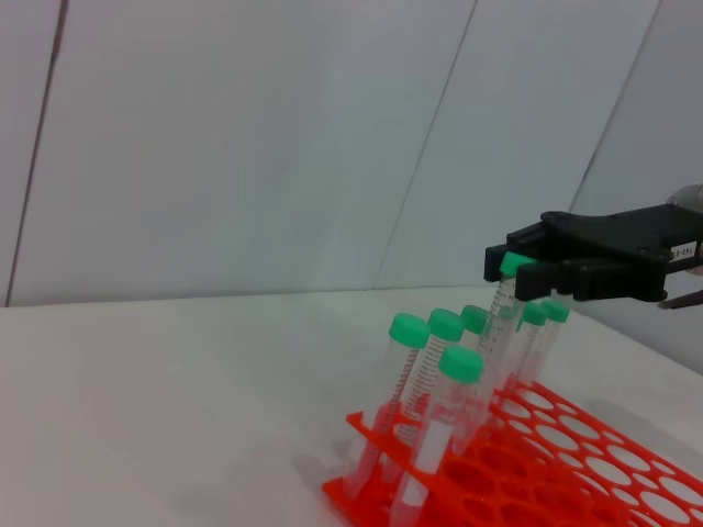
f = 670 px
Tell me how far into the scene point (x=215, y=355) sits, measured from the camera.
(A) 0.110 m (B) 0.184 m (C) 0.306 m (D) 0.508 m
(D)
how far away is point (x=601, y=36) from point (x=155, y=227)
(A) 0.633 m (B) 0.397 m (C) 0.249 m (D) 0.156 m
(A)
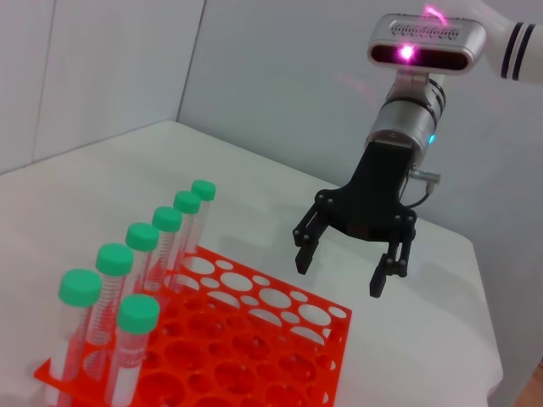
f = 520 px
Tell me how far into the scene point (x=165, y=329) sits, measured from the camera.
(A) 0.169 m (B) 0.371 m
(B)
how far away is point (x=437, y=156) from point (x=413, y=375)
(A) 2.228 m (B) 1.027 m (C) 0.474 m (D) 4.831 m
(C)
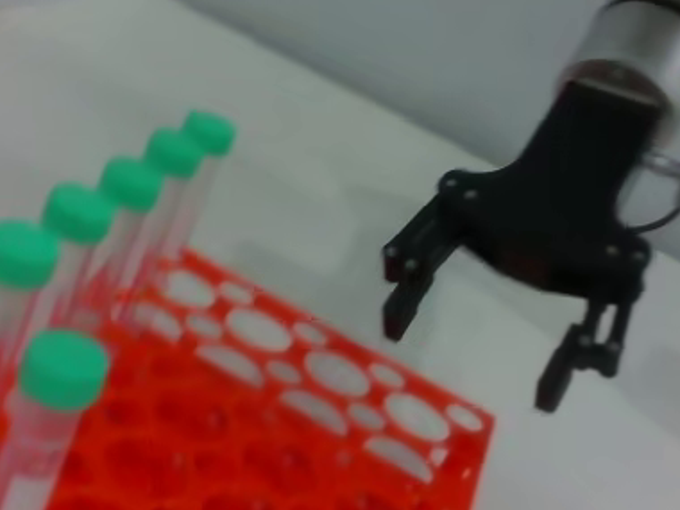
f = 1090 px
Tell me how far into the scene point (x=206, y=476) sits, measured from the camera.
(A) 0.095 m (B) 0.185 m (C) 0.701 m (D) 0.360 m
(D)
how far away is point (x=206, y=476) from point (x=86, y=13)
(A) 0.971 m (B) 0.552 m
(B)
